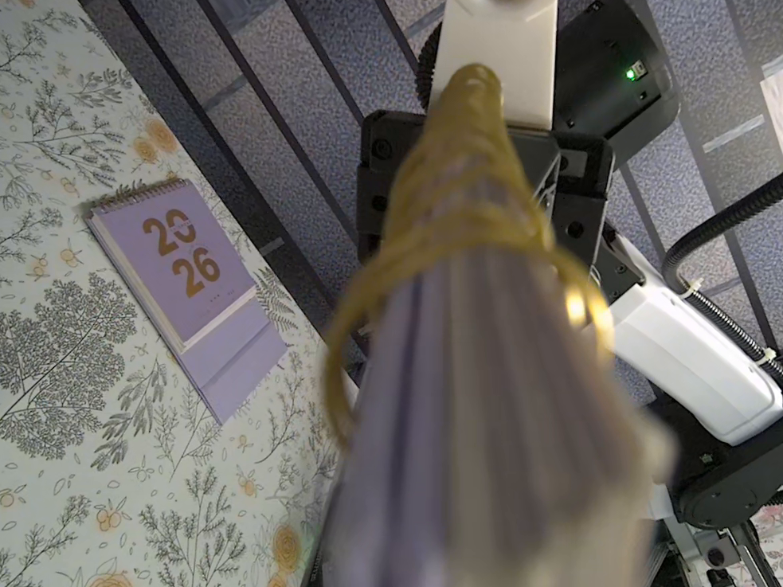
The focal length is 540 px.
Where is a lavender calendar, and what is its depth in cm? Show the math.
Position in the image: (172, 253)
Edge pixels: (132, 193), (258, 383)
Size in pixels = sqrt((258 - 132)^2 + (383 - 193)^2) = 228 px
Real size ≈ 21.8 cm
Depth = focal length * real size / size in pixels = 540 * 21.8 / 228 = 51.6 cm
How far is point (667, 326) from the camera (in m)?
0.323
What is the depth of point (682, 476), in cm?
42.5
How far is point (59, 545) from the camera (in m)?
0.342
